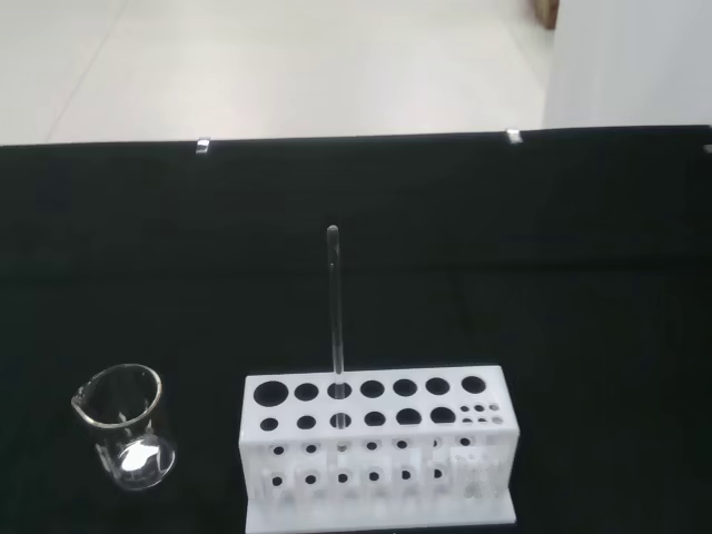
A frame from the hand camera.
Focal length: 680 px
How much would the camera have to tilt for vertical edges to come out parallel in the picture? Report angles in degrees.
40
